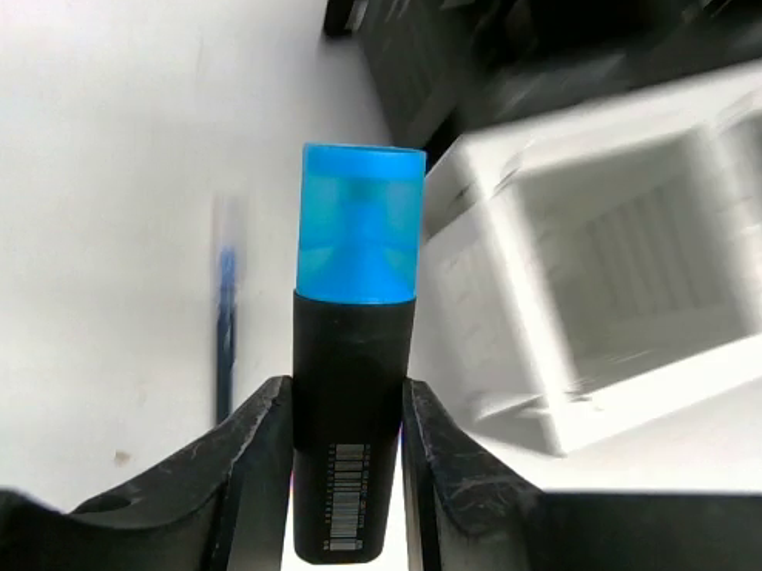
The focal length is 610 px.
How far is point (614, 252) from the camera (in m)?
0.273
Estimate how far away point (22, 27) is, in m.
0.293
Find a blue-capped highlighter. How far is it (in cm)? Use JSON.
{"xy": [360, 192], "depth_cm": 12.1}
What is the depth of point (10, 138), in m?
0.288
